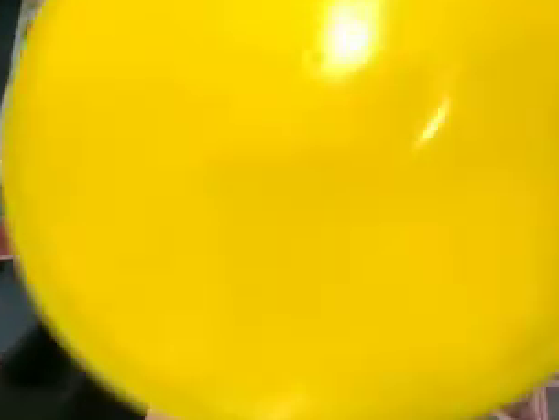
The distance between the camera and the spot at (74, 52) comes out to 6.9 centimeters.
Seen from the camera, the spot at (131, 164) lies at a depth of 6.5 centimeters.
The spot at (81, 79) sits 6.8 centimeters from the camera.
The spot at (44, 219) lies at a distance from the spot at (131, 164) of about 1.0 centimeters.
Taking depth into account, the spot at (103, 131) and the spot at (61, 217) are 1.0 centimeters apart.
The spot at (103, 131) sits 6.6 centimeters from the camera.
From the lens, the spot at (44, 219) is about 6.5 centimeters away.
